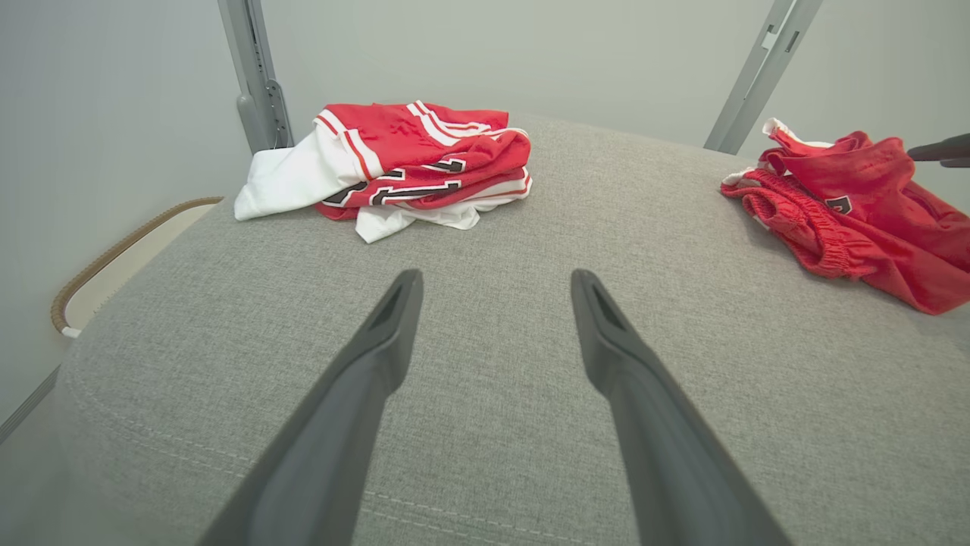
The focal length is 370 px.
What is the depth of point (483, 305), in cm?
23.5
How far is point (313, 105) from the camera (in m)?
0.862
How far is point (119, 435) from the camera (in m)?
0.186
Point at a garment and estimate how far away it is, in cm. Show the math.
Position in the image: (415, 156)
Edges: (248, 177), (524, 165)
Size in pixels = √((524 - 248)² + (177 - 165)²) = 276 px
Real size ≈ 21.8 cm
Distance from the camera = focal length · real size / size in pixels = 370 · 21.8 / 276 = 29.2 cm
